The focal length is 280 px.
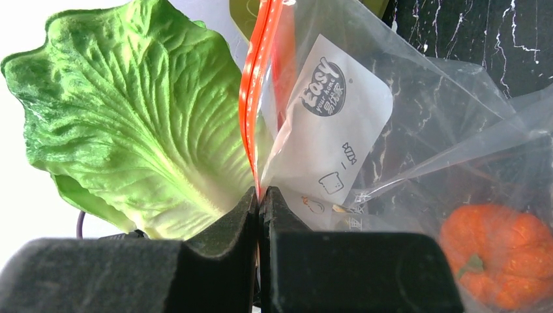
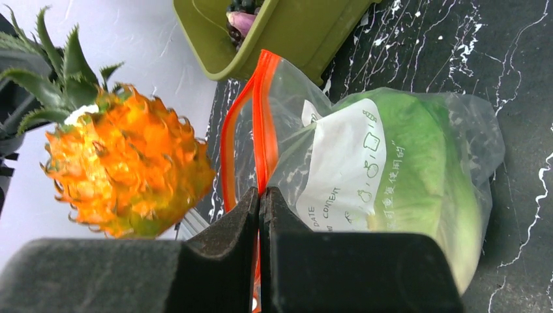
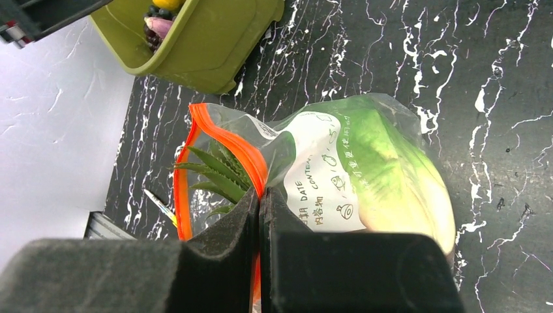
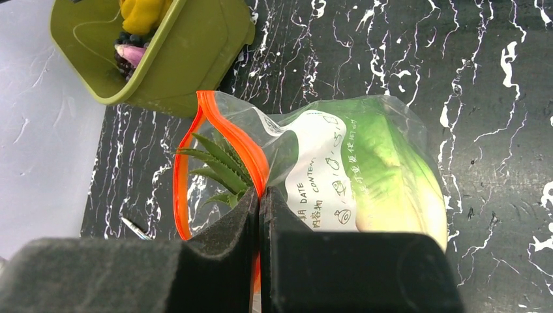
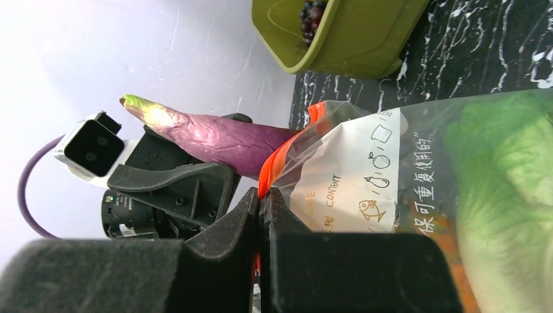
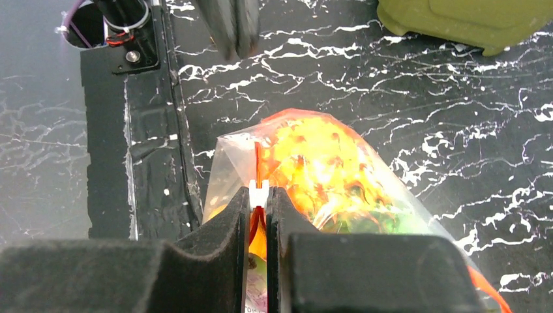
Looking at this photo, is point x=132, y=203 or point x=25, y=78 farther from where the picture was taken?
point x=25, y=78
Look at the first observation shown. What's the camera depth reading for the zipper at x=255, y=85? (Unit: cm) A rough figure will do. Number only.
13
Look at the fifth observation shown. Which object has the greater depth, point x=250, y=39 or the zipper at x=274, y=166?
point x=250, y=39
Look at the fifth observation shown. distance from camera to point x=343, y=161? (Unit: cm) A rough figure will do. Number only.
17
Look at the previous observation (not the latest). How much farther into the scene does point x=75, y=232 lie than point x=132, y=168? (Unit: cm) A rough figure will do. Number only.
45
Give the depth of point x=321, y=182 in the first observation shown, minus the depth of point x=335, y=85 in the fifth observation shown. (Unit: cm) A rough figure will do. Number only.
-44
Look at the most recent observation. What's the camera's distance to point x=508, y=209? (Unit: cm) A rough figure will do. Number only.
37
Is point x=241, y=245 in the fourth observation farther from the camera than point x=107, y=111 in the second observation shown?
No.
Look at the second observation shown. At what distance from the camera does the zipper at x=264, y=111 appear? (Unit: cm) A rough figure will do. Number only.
15
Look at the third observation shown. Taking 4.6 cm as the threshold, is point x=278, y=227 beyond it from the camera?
Yes.
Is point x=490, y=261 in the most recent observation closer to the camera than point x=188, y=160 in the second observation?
No.
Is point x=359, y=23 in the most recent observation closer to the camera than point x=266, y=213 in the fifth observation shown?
No.
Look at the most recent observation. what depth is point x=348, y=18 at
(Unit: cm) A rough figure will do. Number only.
46
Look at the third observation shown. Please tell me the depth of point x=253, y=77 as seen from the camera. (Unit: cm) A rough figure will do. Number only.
51
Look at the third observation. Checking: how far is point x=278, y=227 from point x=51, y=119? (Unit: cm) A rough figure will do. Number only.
76
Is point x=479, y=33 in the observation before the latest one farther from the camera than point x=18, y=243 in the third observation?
No.
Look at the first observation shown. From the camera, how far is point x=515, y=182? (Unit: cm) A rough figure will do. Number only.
26
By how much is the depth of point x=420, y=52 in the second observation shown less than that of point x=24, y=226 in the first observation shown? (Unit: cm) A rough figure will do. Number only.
26
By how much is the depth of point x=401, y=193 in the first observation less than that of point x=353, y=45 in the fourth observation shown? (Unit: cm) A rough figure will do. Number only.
10
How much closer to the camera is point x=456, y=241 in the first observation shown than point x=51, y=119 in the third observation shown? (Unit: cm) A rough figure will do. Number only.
36
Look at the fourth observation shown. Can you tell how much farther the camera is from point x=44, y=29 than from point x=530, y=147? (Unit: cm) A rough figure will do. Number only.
33
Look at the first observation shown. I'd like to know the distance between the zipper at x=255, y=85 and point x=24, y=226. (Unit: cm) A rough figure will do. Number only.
74
